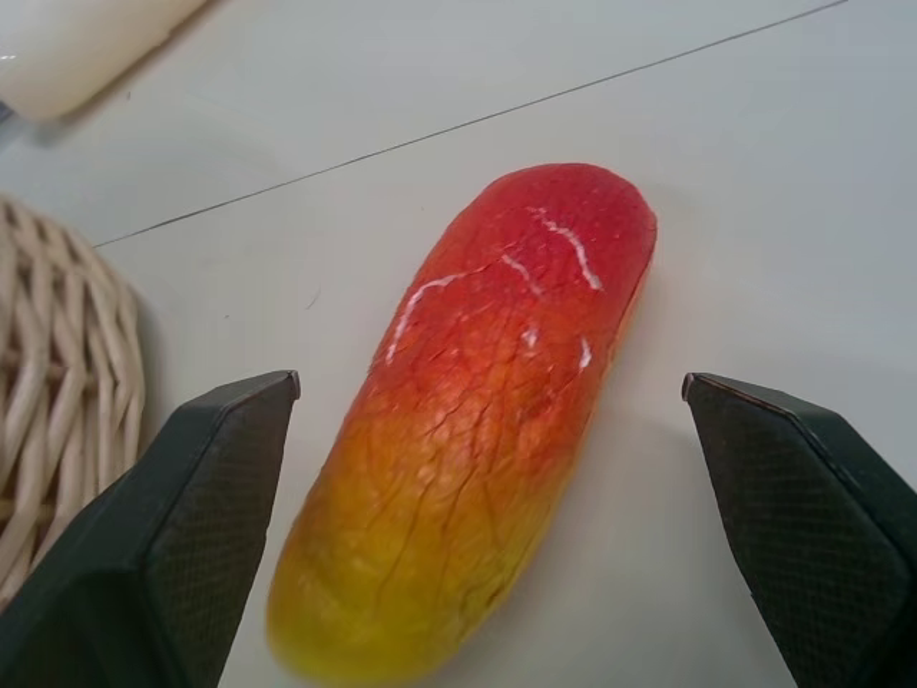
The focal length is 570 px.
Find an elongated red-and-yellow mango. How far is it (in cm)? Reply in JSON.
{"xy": [466, 417], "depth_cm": 9.5}
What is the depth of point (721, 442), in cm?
8.9
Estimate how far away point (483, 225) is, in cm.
12.1
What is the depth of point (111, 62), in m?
0.320
